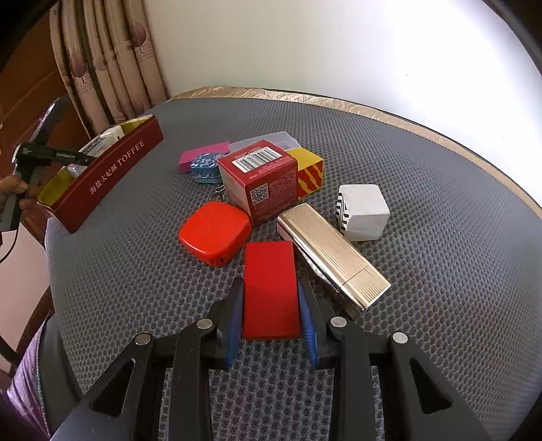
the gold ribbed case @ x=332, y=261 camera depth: 12.4 cm
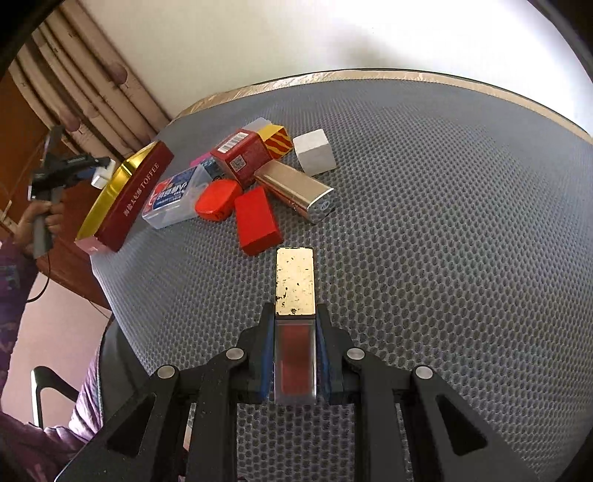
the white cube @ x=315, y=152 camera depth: 20.1 cm
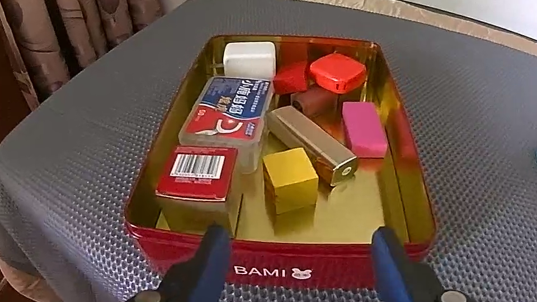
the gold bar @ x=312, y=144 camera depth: 26.8 cm
